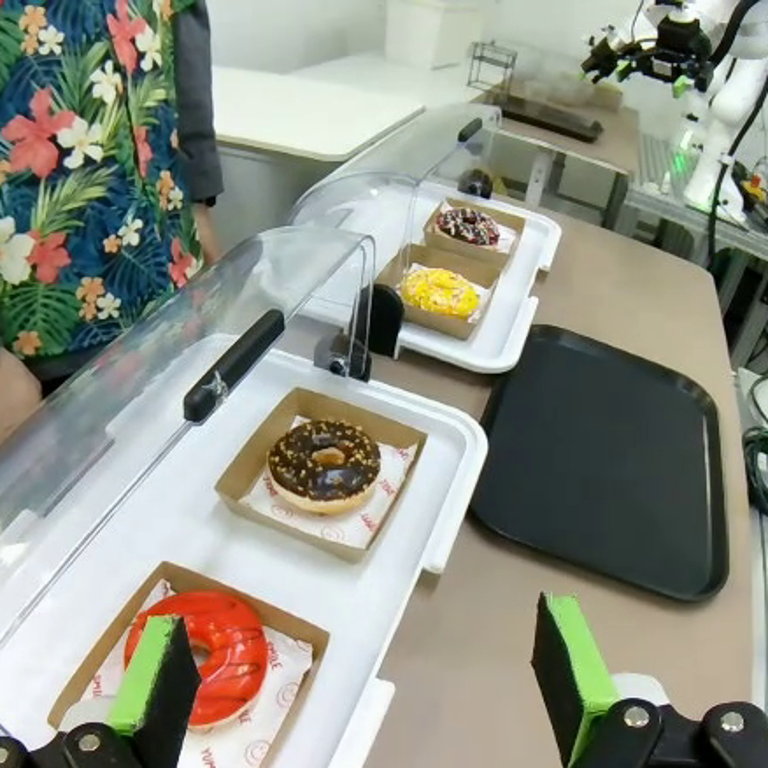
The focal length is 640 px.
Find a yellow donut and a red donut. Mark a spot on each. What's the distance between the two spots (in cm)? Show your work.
Yellow donut: at (435, 290), depth ~ 72.6 cm
Red donut: at (220, 623), depth ~ 39.2 cm
Difference across the image ~ 34.8 cm
Depth difference = 72.6 - 39.2 = 33.4 cm
Straight-line distance = sqrt(difference across the image**2 + depth difference**2) = sqrt(34.8**2 + 33.4**2) = 48.2 cm
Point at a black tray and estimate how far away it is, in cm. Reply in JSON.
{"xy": [602, 472], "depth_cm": 57.9}
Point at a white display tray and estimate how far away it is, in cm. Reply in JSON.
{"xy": [493, 349], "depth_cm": 69.7}
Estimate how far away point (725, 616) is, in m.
0.460
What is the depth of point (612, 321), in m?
0.787
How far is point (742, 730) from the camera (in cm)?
8.3
